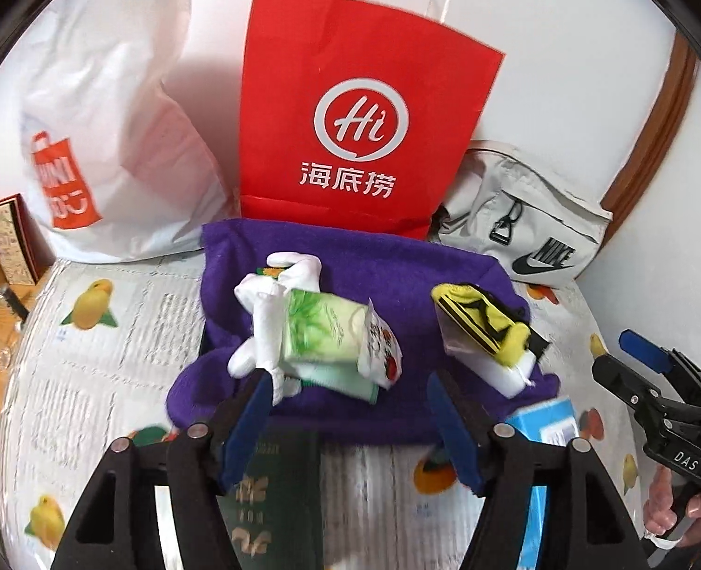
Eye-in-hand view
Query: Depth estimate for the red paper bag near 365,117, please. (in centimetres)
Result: About 22.6 centimeters
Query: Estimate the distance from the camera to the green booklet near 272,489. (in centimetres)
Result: About 12.2 centimeters
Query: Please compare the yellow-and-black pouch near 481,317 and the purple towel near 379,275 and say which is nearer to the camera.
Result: The yellow-and-black pouch
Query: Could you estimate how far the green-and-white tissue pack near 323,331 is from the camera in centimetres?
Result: About 20.9 centimeters
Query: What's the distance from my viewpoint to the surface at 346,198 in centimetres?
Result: About 29.5 centimeters
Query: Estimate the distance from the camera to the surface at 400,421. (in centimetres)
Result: About 19.2 centimeters
